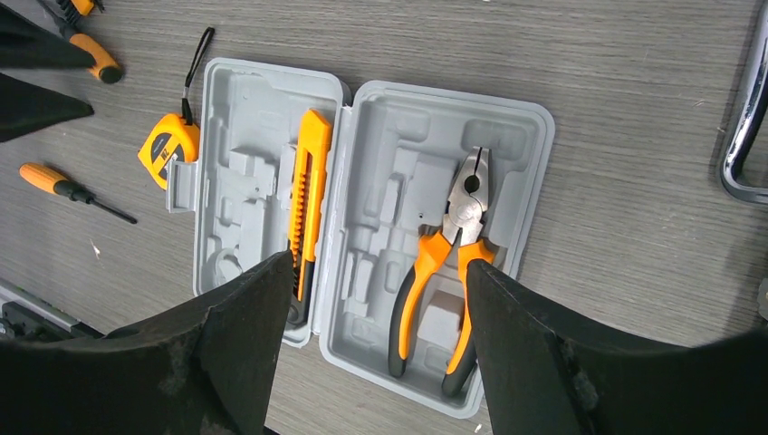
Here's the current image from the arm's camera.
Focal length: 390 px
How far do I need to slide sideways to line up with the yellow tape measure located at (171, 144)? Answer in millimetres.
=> 176 left
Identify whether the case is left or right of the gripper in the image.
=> right
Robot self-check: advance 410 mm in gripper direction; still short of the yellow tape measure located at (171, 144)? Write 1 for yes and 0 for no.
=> 0
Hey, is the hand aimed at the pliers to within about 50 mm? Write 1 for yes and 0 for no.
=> 0
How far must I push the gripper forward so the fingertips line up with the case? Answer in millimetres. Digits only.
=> 123
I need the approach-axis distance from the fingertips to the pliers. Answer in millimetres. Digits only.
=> 65
